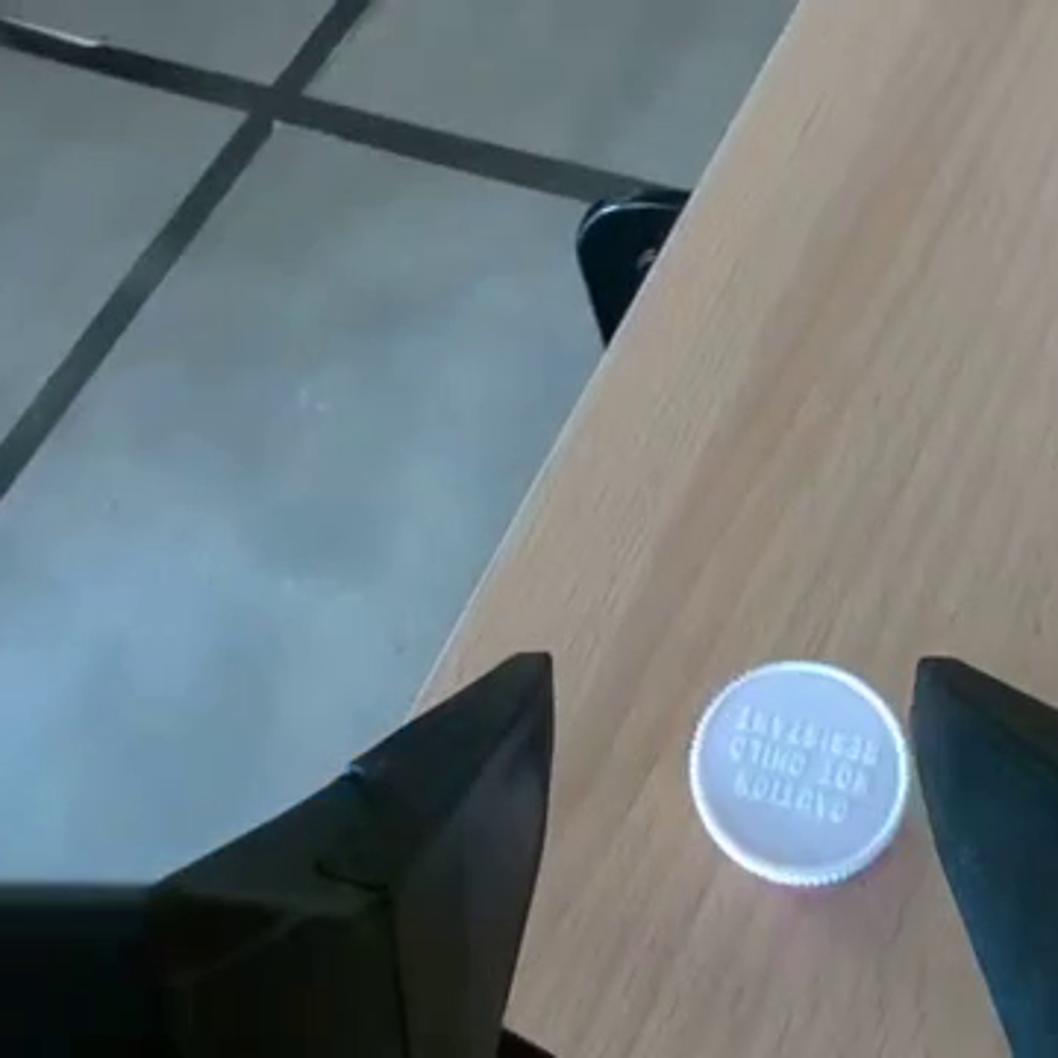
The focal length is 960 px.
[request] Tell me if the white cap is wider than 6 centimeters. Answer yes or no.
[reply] No.
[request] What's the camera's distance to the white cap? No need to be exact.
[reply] About 11 centimeters.
